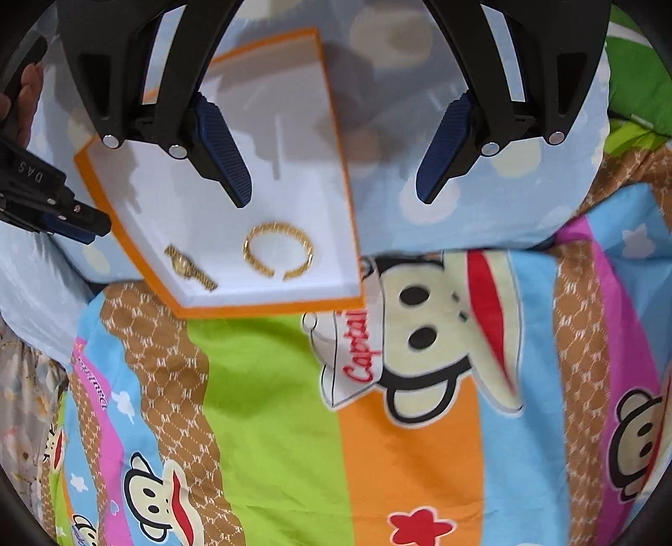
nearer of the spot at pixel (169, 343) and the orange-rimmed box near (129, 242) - the orange-rimmed box near (129, 242)
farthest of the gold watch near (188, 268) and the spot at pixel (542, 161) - the gold watch near (188, 268)
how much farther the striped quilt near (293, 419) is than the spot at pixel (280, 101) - 3 inches
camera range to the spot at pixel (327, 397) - 9 inches
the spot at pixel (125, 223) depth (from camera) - 7 inches
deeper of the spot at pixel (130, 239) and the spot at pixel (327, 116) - the spot at pixel (130, 239)
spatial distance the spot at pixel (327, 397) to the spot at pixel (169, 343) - 8 inches
